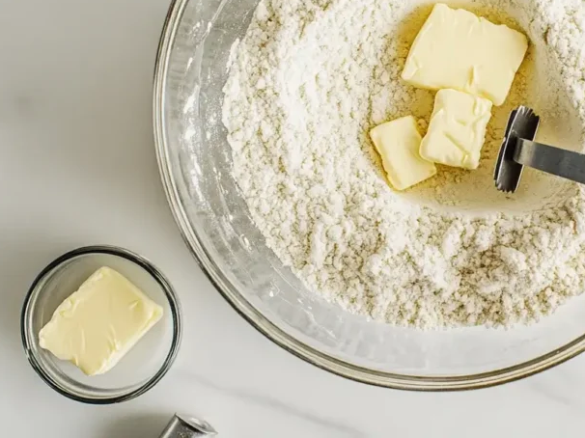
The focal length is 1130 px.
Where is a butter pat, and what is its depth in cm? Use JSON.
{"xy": [99, 322], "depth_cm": 53.4}
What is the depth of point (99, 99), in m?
0.559
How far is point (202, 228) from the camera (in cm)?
53.6
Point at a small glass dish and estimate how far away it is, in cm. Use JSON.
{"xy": [131, 362], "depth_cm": 55.3}
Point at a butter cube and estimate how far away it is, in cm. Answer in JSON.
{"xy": [465, 55], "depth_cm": 53.6}
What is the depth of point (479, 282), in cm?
52.4
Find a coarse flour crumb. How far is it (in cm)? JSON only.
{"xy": [359, 89], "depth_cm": 55.0}
